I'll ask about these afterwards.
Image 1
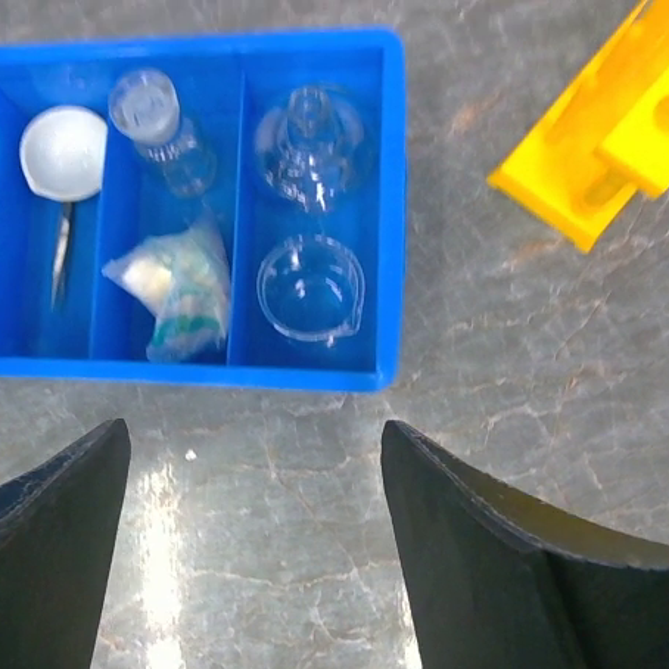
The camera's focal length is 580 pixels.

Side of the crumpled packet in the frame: left.
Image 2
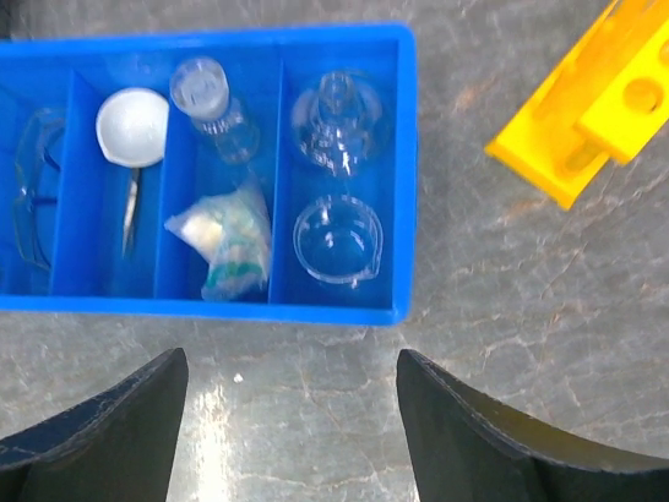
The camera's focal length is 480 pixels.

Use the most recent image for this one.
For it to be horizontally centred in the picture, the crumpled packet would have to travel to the right.
